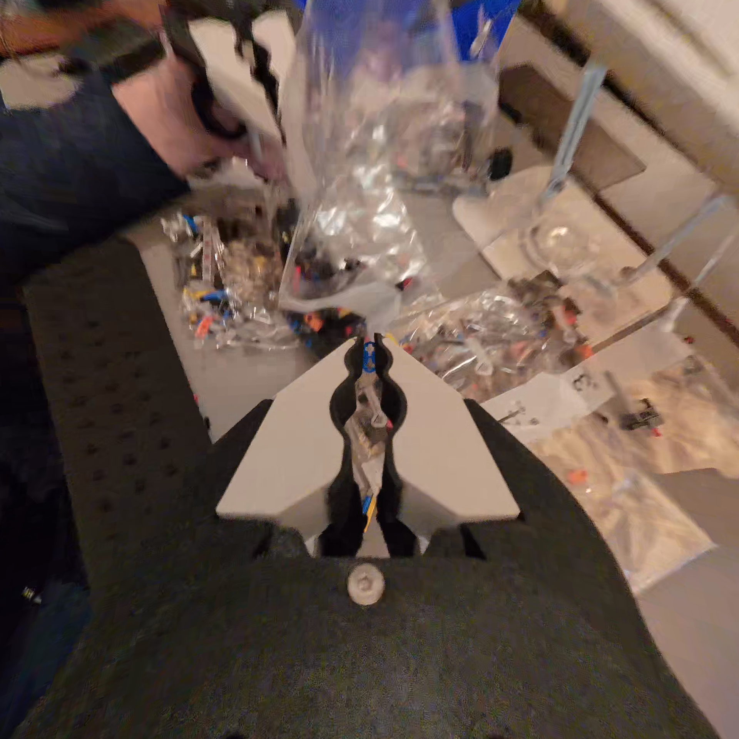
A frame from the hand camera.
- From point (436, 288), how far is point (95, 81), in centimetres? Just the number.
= 34.2
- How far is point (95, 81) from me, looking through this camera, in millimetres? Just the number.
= 257
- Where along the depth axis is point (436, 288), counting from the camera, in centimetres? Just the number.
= 32.5
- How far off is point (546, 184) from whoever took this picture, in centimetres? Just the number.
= 35.9
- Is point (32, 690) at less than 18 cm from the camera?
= nope
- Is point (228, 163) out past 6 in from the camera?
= yep
